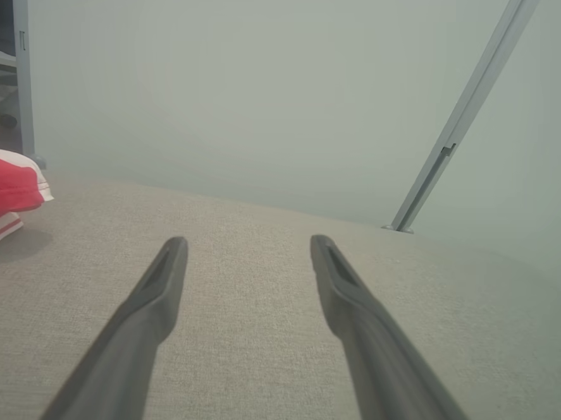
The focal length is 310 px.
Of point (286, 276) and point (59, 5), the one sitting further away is point (59, 5).
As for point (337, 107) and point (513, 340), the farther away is point (337, 107).
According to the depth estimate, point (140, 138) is 715 millimetres from the camera.
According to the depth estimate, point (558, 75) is 815 millimetres from the camera.
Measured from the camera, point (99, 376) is 58 millimetres away.
